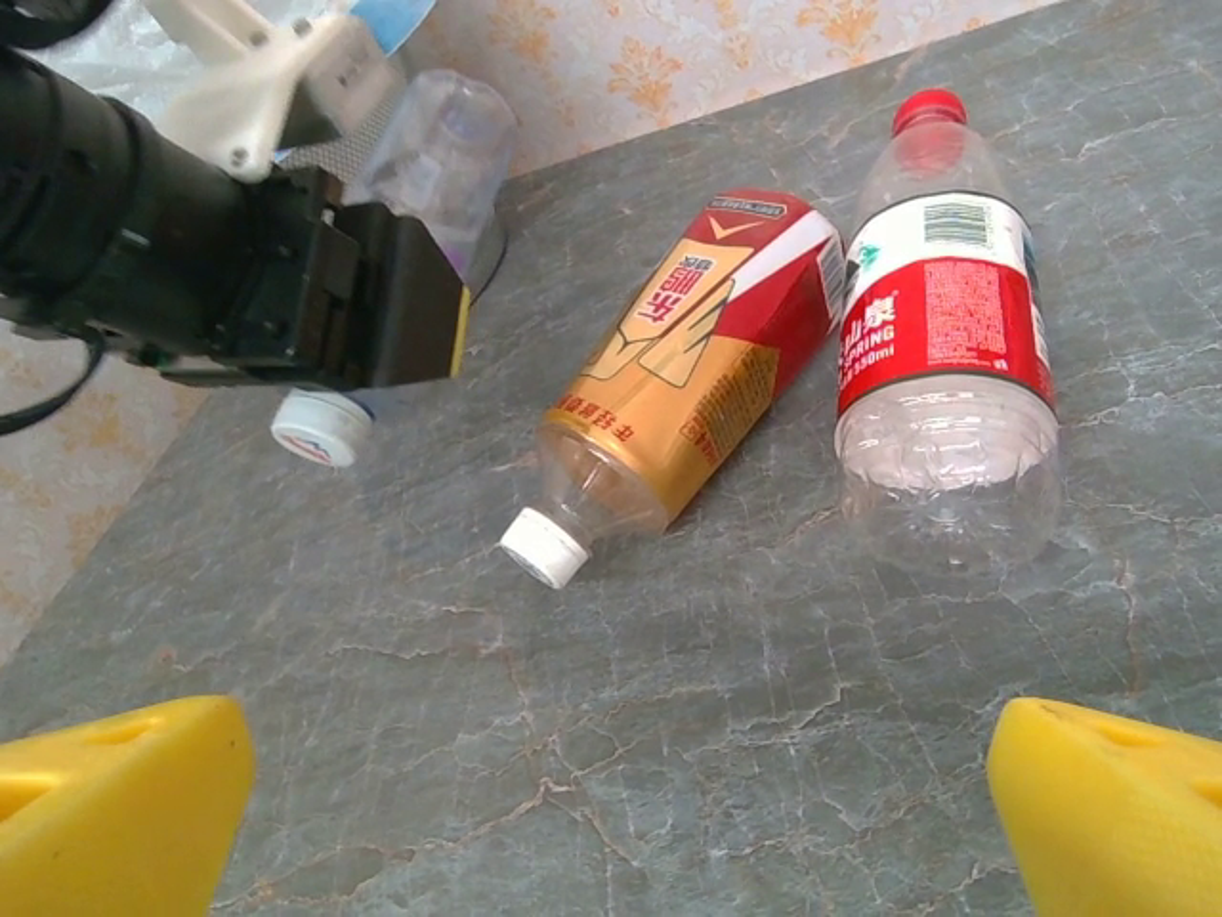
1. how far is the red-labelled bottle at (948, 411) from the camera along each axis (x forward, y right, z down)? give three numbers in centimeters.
(21.2, 9.4, -1.2)
